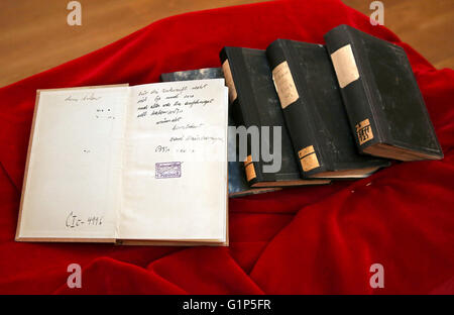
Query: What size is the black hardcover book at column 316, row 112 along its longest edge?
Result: 0.187 metres
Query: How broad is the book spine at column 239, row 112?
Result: 0.025 metres
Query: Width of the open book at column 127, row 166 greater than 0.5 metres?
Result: no
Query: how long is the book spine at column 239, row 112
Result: 0.171 metres
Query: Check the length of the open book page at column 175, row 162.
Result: 0.185 metres
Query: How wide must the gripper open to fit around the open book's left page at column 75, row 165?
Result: 0.113 metres
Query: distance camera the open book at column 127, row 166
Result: 0.568 metres
